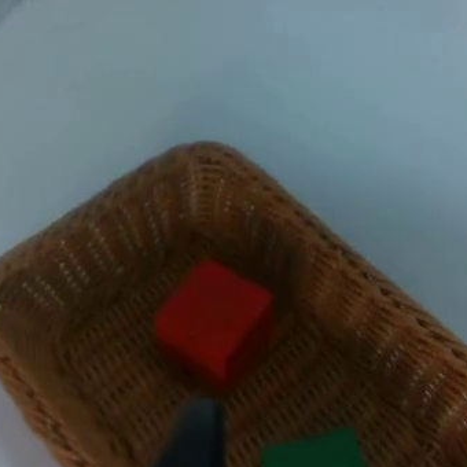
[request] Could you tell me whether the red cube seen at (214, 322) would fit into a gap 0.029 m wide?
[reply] No.
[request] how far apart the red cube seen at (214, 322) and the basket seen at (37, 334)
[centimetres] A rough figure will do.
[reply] 12 cm.
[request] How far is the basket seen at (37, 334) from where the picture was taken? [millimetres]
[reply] 509 mm.
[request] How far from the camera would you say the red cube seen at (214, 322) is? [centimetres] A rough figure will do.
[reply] 46 cm.
